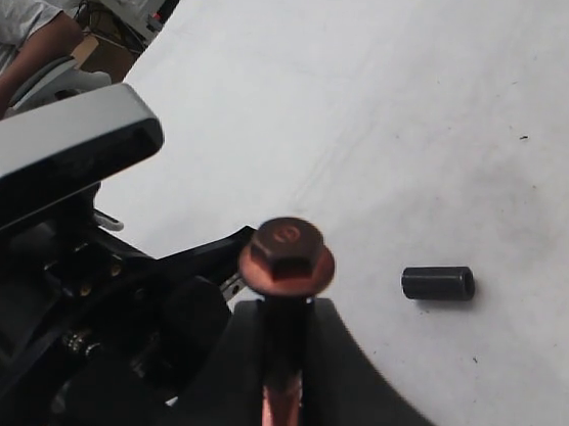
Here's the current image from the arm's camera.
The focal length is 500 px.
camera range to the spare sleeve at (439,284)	10.4 inches
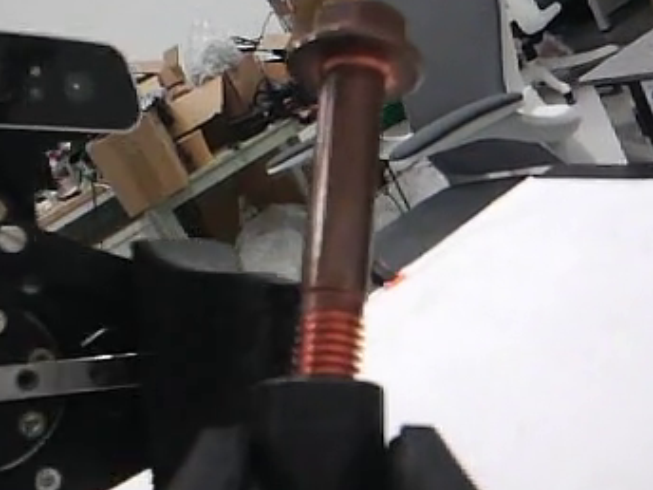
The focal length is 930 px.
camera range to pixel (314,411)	4.3 inches
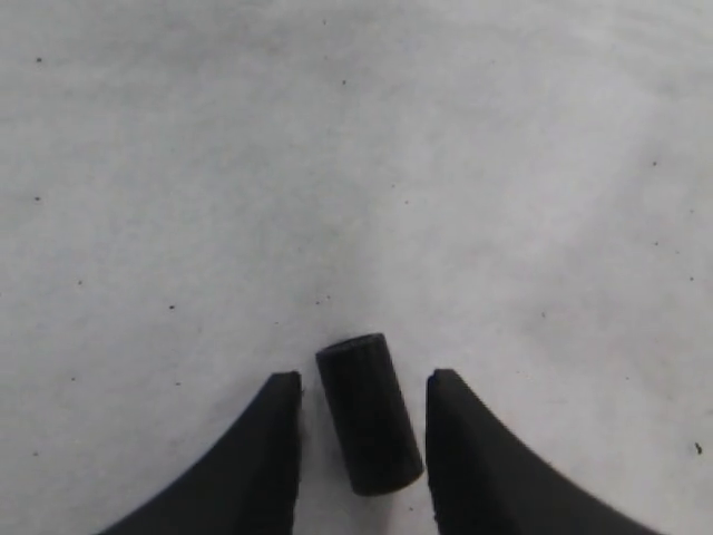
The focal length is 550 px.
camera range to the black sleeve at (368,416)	4.8 inches
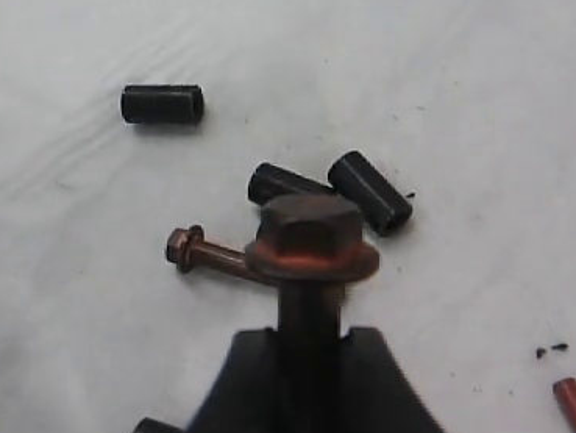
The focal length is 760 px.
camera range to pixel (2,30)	14.9 inches
